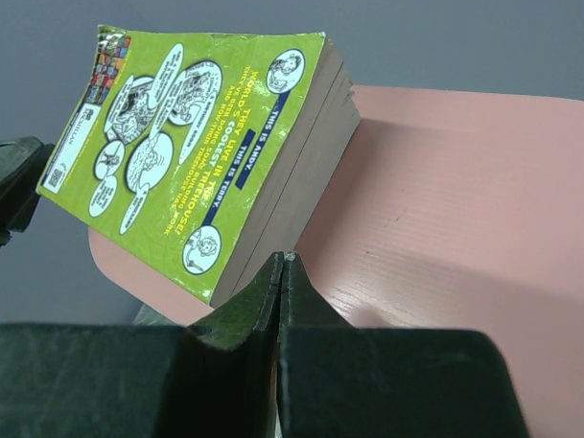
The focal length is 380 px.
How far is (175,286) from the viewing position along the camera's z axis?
239 millimetres

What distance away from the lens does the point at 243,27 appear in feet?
1.94

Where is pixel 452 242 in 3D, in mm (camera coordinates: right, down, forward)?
(72, 11, 167)

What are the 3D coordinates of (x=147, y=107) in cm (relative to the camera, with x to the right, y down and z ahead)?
(-8.7, -6.7, 22.7)

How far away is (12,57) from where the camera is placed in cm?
52.5

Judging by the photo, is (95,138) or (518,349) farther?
(95,138)

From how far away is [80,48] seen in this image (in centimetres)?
58.4

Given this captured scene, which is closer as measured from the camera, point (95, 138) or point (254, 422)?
point (254, 422)

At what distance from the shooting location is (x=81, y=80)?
0.60m

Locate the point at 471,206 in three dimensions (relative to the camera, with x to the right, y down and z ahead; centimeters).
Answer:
(8.2, -0.6, 17.0)

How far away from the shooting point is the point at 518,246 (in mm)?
154

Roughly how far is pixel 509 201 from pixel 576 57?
1.083ft

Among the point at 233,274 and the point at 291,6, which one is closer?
the point at 233,274

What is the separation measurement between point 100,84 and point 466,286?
26.5cm

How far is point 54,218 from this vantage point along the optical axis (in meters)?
0.62

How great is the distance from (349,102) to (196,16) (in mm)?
531

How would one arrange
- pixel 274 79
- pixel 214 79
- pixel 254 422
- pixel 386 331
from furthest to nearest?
pixel 214 79 → pixel 274 79 → pixel 254 422 → pixel 386 331

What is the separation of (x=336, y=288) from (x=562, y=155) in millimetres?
117

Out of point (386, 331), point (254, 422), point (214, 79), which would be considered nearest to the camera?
point (386, 331)

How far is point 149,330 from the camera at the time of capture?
3.4 centimetres

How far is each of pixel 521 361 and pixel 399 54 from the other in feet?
1.53

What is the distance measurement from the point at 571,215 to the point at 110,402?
176mm

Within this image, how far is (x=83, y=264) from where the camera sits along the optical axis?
2.221 feet
